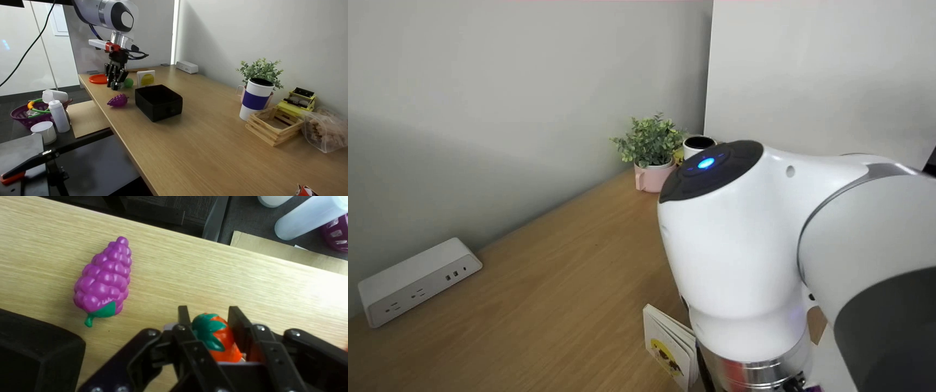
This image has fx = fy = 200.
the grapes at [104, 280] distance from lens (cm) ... 16.8
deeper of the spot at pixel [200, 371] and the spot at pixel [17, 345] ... spot at pixel [17, 345]
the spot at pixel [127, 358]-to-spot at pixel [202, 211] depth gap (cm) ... 93.6
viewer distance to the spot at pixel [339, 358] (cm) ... 9.7
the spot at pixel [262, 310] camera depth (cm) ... 21.4
